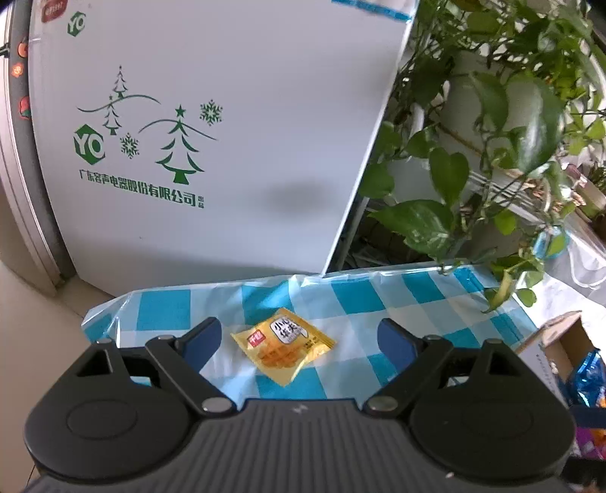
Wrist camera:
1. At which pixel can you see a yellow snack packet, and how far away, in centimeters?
x=283, y=345, 24 centimeters
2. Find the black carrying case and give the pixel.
I can't find the black carrying case in this picture.
